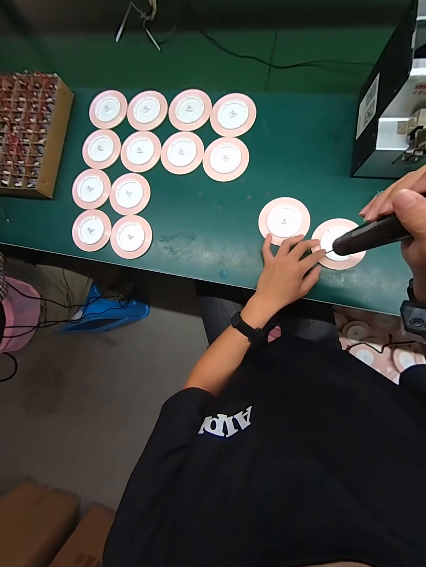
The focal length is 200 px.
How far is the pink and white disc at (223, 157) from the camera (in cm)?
45.3
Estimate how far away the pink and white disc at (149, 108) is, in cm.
49.0
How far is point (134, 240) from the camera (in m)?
0.470
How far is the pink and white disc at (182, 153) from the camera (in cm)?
47.0
